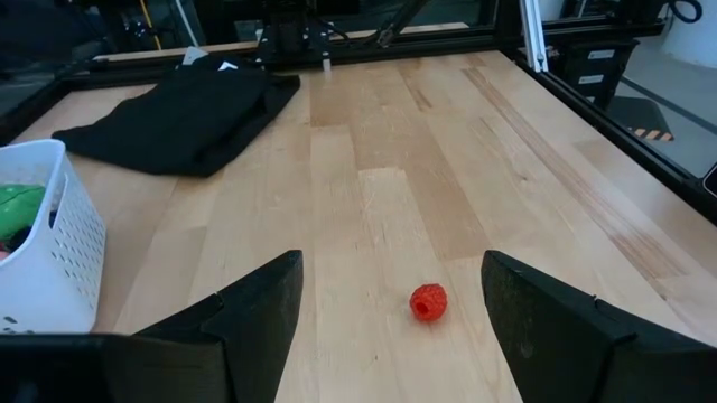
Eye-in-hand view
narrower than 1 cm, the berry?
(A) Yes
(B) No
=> (B)
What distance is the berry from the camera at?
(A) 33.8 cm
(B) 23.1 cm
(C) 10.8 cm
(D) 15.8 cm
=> (B)
